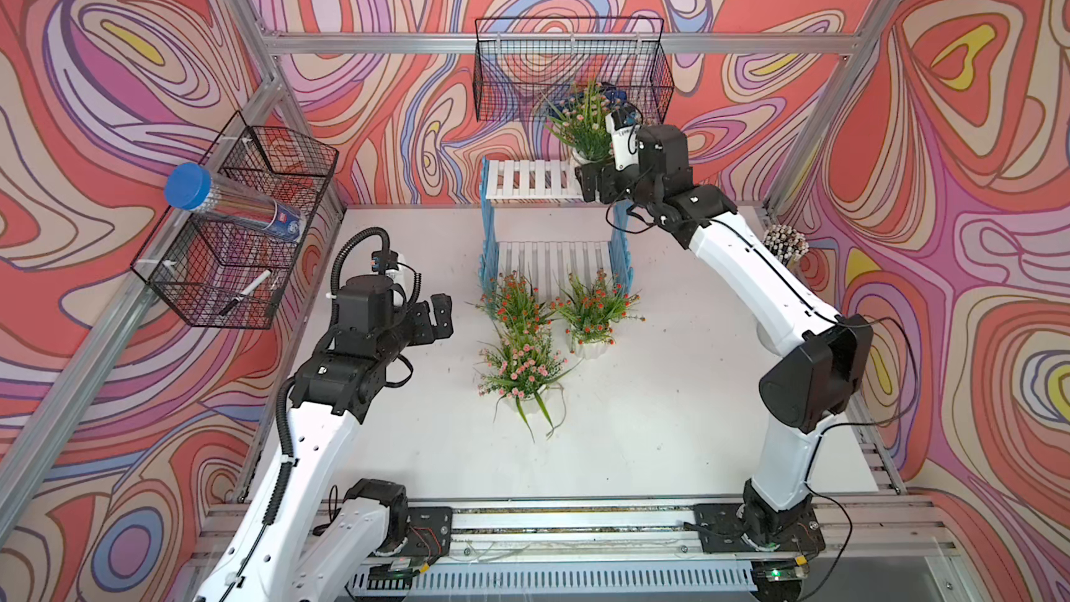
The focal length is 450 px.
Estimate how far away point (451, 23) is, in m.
0.906
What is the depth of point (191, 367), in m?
0.740
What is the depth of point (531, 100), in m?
1.035
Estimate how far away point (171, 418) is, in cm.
69.8
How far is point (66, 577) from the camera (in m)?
0.534
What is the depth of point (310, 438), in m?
0.458
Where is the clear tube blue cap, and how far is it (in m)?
(190, 186), 0.638 m
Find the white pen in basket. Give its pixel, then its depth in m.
(266, 274), 0.763 m
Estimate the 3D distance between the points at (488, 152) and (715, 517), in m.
0.891
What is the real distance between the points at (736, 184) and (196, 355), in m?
1.254
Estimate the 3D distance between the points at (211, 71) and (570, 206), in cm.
82.8
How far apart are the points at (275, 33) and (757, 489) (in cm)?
115.2
